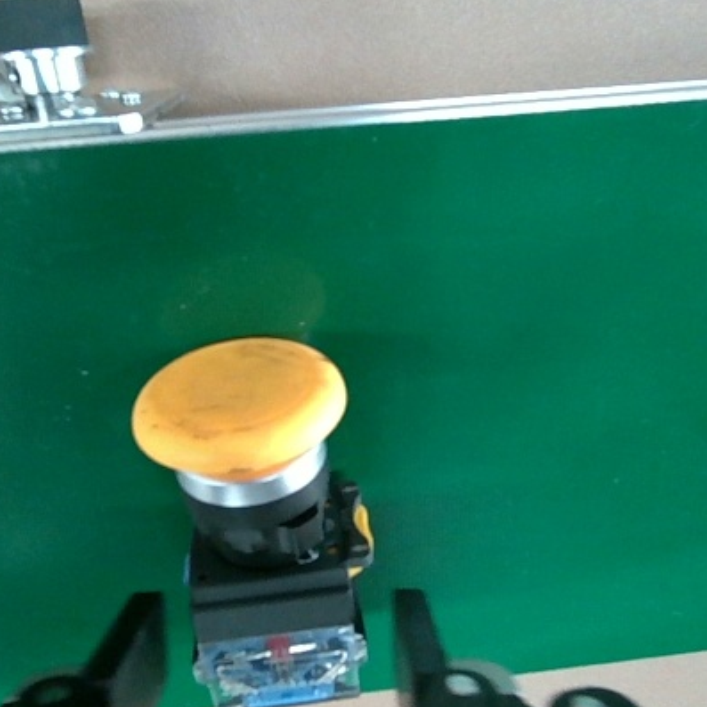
[INFO] fingertips to the yellow-capped button at (235, 406): left 0.2 in, up 2.3 in, back 1.4 in
